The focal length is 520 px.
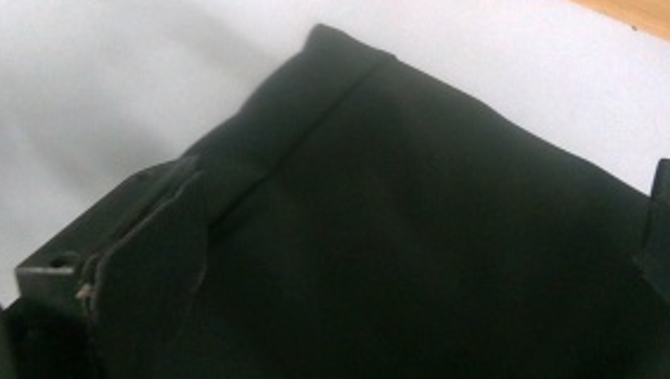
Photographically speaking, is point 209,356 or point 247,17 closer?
point 209,356

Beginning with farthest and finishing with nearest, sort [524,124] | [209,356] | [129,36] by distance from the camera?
[129,36] → [524,124] → [209,356]

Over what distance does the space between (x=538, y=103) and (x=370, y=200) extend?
9.4cm

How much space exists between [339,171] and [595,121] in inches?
4.60

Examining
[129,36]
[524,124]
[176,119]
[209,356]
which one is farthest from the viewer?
[129,36]

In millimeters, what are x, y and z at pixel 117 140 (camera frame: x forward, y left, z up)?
(259, 106, 24)

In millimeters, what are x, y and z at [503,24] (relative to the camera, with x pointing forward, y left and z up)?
(261, -89, 87)

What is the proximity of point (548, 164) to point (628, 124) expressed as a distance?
0.050 meters

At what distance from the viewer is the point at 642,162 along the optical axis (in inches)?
8.20

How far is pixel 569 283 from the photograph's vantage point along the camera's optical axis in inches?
6.83

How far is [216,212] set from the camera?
0.733 feet

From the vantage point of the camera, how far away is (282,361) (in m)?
0.186

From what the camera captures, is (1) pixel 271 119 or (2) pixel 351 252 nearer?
(2) pixel 351 252

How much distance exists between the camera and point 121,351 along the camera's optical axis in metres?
0.065

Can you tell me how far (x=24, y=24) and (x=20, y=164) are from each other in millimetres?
114

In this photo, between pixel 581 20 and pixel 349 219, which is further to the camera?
pixel 581 20

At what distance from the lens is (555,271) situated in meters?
0.177

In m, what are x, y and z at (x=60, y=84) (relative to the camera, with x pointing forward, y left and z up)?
(0.287, 0.149, 0.058)

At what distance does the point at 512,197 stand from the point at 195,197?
5.93 inches

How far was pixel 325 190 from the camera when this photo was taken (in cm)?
21.9

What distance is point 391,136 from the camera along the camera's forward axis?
22.7 cm

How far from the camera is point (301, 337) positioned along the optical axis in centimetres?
18.9

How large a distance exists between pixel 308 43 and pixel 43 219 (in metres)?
0.151
